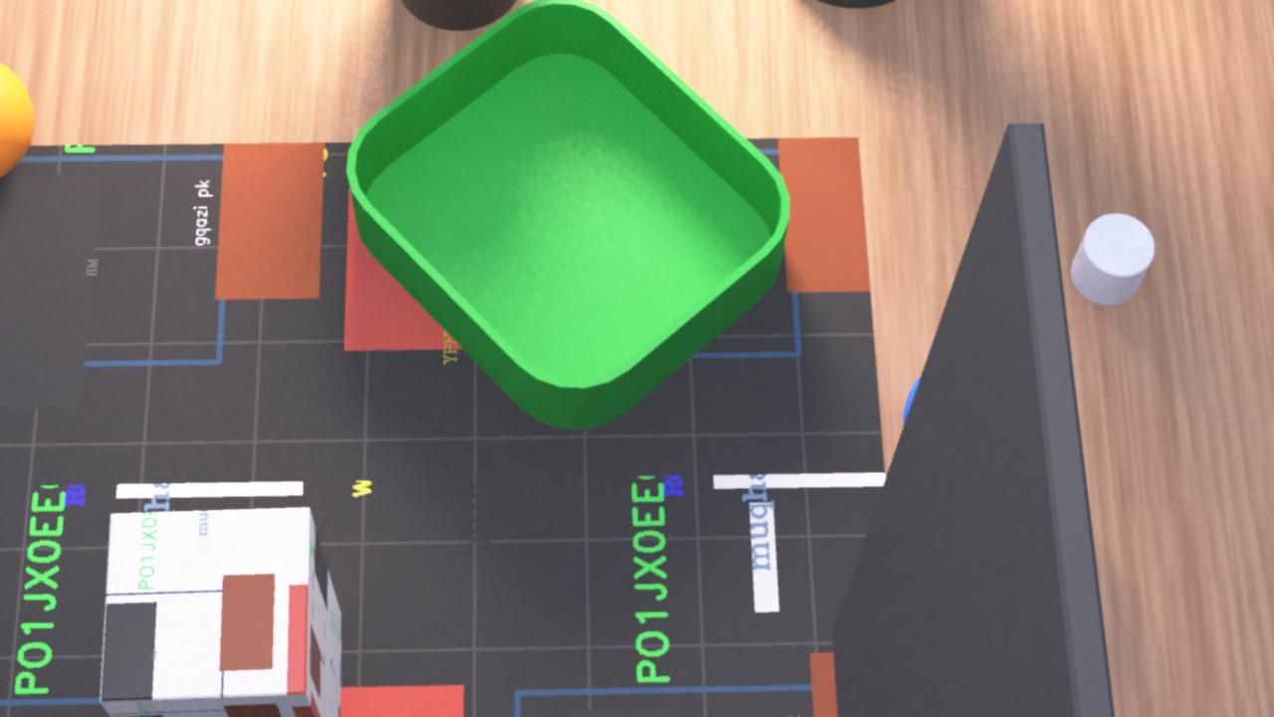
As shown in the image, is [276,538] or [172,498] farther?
[172,498]

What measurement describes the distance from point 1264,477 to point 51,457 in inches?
21.07

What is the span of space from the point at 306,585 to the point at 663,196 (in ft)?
0.983

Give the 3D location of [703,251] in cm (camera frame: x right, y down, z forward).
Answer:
(3.0, -4.9, 102.3)

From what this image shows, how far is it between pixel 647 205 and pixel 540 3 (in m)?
0.105

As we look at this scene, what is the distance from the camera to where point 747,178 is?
101.7 cm

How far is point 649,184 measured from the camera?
3.403 feet

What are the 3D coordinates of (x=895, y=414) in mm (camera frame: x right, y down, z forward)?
(115, 25, 995)

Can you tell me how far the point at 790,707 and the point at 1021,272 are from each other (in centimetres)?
48.4

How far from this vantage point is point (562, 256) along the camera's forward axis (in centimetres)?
102.0

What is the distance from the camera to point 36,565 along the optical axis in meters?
0.955

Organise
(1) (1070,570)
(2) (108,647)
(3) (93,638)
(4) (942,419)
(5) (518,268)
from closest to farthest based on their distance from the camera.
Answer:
1. (1) (1070,570)
2. (4) (942,419)
3. (2) (108,647)
4. (3) (93,638)
5. (5) (518,268)

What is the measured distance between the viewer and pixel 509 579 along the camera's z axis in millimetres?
958

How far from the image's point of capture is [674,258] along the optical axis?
102.1 cm

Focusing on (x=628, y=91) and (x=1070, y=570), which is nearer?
(x=1070, y=570)

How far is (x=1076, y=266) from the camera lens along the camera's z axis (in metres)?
1.016

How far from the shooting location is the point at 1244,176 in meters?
1.052
